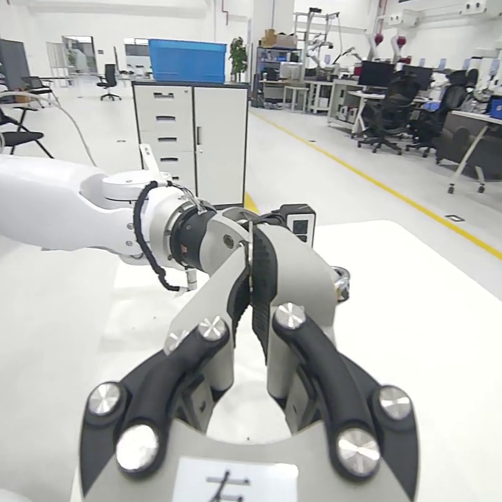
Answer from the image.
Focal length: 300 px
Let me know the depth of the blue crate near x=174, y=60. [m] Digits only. 1.83
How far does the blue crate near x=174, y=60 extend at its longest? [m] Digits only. 0.47
